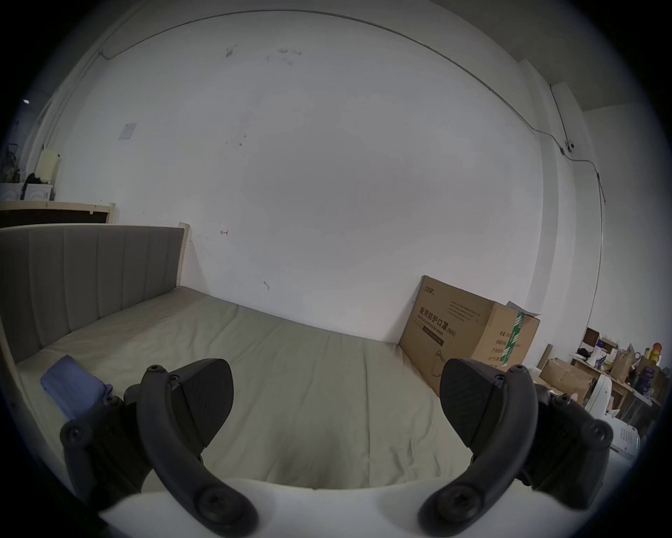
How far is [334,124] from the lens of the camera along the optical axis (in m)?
1.016

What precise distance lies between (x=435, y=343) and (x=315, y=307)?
70.7 cm

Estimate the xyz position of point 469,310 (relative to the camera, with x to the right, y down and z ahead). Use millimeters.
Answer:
(601, 183, 754)

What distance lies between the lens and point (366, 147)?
106.3 cm

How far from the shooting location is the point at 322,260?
113.2cm

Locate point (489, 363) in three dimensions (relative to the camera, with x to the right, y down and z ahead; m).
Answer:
(0.696, 0.424, 0.665)

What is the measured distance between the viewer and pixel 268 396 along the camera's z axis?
50.6 cm

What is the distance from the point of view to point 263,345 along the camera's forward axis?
77.6 cm

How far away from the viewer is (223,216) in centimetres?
101.8

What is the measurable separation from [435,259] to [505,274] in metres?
0.874

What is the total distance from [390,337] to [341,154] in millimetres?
1206

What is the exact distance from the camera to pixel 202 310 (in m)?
0.848

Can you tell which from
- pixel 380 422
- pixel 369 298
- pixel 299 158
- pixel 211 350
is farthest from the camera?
pixel 369 298

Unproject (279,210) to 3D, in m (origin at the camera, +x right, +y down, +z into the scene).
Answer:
(-0.320, -0.334, 1.059)

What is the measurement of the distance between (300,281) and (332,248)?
0.260 metres

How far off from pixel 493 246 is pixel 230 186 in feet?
6.409

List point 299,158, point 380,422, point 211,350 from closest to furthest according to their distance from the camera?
point 380,422
point 211,350
point 299,158

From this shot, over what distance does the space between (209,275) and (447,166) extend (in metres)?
1.742

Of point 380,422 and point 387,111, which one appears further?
point 387,111

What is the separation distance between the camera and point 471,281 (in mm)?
1301

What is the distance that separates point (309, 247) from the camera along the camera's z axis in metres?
1.112
